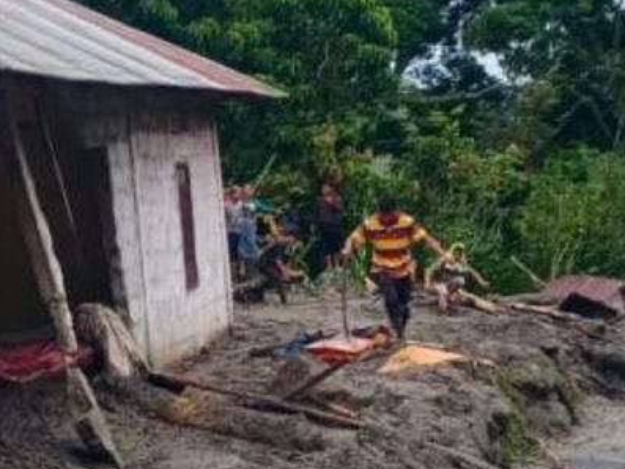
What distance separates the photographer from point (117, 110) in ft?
43.2

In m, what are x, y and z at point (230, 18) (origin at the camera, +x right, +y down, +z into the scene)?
(-1.14, -3.04, 23.01)

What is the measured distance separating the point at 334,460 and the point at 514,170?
14.4 metres

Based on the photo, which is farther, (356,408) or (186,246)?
(186,246)

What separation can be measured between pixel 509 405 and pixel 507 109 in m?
15.6

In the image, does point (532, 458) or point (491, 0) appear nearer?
point (532, 458)

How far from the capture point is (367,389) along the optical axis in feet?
41.0

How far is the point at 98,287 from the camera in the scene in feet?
45.4

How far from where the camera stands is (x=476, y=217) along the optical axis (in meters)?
23.5

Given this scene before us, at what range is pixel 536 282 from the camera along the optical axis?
72.2ft

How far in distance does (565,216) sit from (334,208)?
10.7 feet

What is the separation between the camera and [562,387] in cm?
1644

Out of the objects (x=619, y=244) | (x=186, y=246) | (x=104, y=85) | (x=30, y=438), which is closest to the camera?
(x=30, y=438)

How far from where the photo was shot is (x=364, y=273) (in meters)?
19.8

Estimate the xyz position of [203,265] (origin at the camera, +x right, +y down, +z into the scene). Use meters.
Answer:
(-1.03, 0.29, 15.59)

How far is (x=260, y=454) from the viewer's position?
10401 millimetres

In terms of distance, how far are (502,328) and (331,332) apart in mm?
2248

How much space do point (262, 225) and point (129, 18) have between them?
345cm

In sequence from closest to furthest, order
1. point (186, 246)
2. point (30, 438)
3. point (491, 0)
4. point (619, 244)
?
1. point (30, 438)
2. point (186, 246)
3. point (619, 244)
4. point (491, 0)

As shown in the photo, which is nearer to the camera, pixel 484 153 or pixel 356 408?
pixel 356 408

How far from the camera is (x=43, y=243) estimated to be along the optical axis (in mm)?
10797

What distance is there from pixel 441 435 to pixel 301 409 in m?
1.22

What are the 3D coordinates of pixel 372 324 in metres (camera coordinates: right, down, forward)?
(0.60, 0.94, 17.31)
